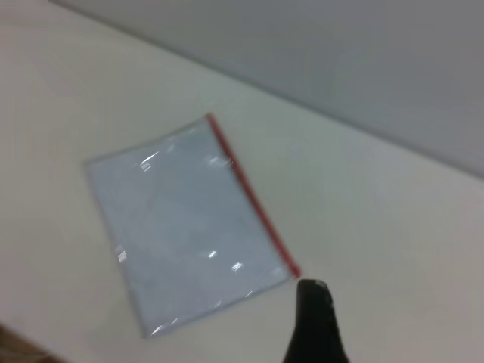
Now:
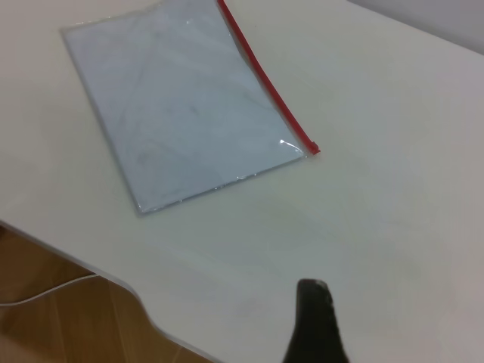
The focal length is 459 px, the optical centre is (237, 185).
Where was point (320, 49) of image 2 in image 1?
[305, 173]
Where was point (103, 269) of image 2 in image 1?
out of view
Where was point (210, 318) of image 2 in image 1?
out of view
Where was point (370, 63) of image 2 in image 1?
[350, 186]
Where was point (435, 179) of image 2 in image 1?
[403, 305]
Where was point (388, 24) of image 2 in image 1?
[368, 145]
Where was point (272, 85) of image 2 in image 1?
[261, 212]
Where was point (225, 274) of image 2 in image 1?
out of view
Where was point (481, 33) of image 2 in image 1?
[453, 156]
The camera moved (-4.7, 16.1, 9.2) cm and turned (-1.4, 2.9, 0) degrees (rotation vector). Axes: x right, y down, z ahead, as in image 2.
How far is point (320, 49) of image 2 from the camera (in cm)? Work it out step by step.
In image 1: (305, 173)
Lens distortion: small
Corrected for the turn = (305, 173) rotated by (1.4, -2.9, 0) degrees = (281, 162)
Parallax in y = 162 - 49 = 113 px
Pixels from centre = 162 - 185 = -23 px
Depth = (focal length × move down - pixels from centre × move ahead) / parallax = (459 × 16.1 - (-23) × 9.2) / 113 = (7389.9 - (-211.6)) / 113 = 7601.5 / 113 = 67.3 cm
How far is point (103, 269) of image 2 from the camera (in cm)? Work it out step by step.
In image 1: out of view, so can't triangulate
Estimated depth ≈ 47.3 cm
